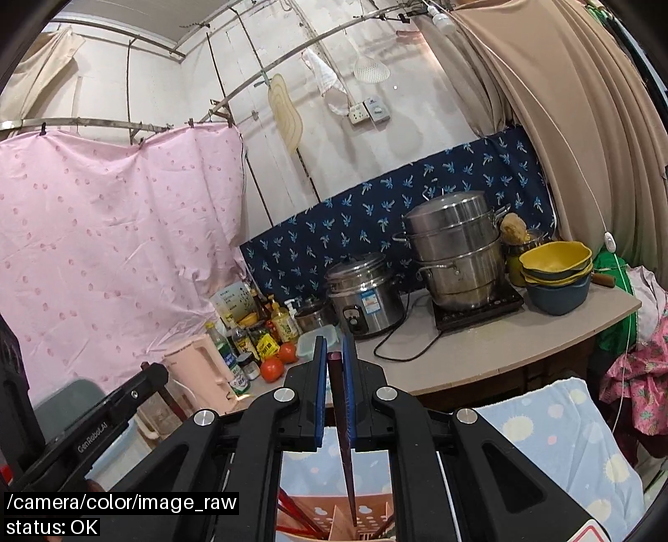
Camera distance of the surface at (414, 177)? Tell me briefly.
Maybe 0.935 m.
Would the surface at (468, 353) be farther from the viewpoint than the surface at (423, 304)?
no
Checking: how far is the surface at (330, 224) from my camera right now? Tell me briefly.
It's about 1.094 m away.
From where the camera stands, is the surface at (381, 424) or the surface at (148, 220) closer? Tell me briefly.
The surface at (381, 424) is closer to the camera.
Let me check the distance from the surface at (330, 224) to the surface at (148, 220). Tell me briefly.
Straight line: 0.766 m.
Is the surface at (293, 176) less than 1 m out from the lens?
no
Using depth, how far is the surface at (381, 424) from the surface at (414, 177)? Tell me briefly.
Best guess: 1.020 m.
